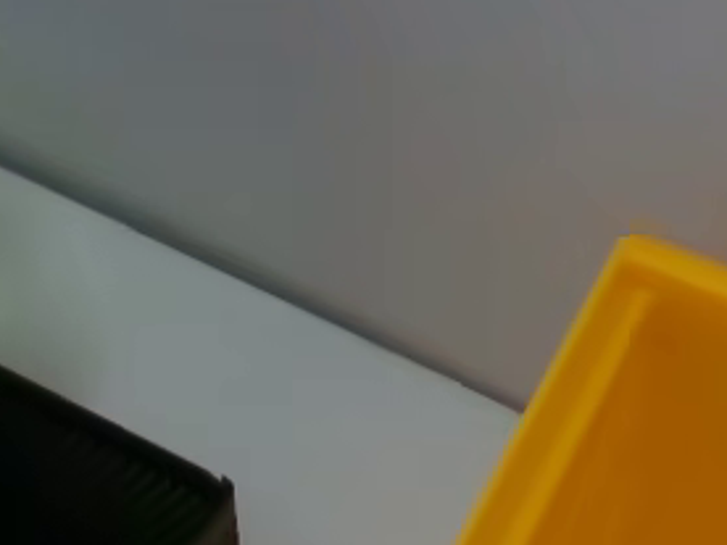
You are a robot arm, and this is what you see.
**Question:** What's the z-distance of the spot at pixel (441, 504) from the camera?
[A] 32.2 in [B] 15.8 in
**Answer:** B

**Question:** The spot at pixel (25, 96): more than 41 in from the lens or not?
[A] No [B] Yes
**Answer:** A

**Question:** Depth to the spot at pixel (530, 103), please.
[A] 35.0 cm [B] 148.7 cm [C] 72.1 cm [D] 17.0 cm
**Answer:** A

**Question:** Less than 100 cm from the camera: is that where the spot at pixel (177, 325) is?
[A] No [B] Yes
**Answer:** B

